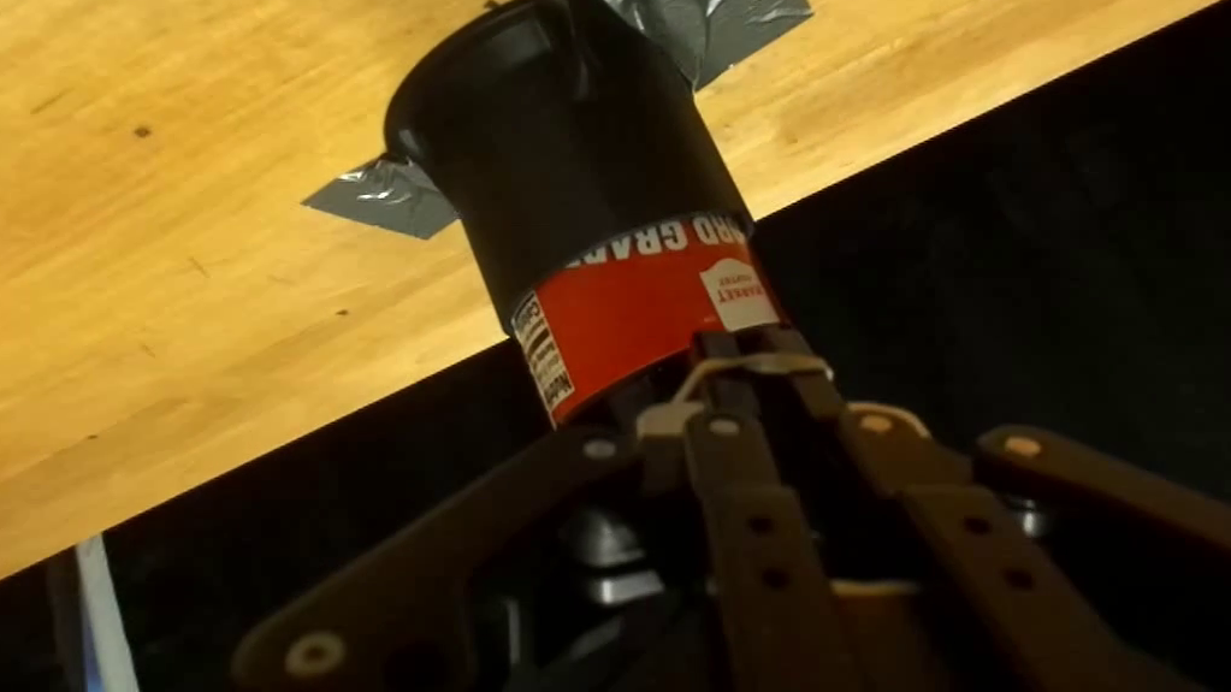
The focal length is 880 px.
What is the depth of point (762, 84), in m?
0.346
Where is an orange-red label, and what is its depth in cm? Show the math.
Position in the image: (649, 306)
Endpoints: (526, 358), (751, 254)
Apparent size = √((751 - 526)² + (358 - 254)²) = 248 px
Real size ≈ 6.9 cm
Depth = focal length × real size / apparent size = 880 × 6.9 / 248 = 24.5 cm
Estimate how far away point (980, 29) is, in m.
0.382
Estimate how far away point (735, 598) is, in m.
0.085
